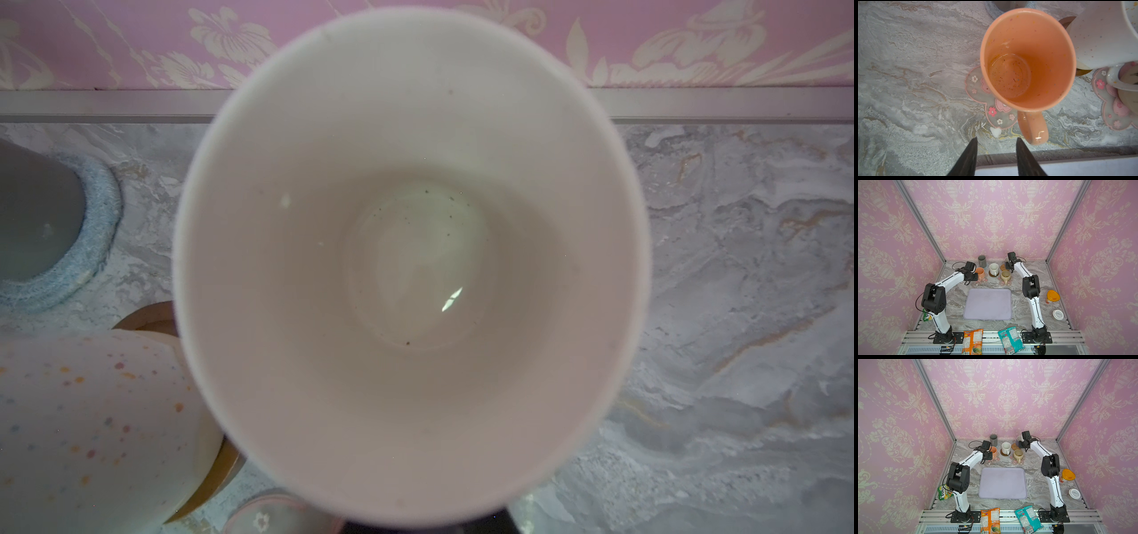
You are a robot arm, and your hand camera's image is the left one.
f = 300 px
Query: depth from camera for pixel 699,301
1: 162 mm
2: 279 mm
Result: 1
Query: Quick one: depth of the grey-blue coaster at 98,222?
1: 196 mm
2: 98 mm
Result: 1
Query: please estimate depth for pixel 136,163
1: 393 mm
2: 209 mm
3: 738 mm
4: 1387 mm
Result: 2
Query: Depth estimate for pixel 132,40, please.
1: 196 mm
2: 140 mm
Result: 1
